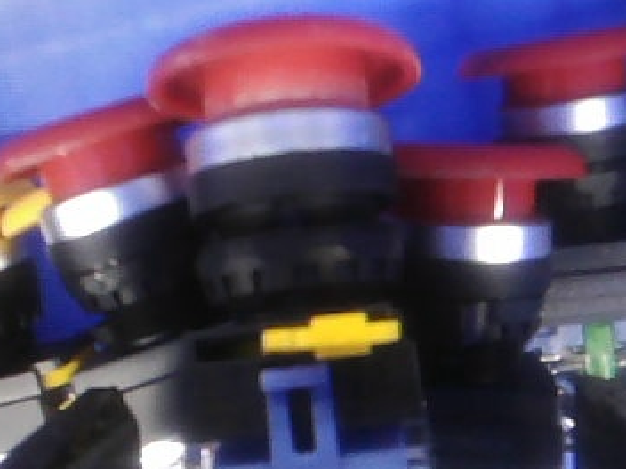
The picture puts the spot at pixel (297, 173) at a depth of 11.2 cm.
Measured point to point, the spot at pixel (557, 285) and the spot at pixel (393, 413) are 6.3 cm apart.
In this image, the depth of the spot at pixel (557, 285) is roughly 15.7 cm.
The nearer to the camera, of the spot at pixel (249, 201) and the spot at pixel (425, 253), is the spot at pixel (249, 201).
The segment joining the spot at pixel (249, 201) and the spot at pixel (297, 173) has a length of 0.7 cm.
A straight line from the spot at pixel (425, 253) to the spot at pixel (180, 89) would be 4.5 cm long.
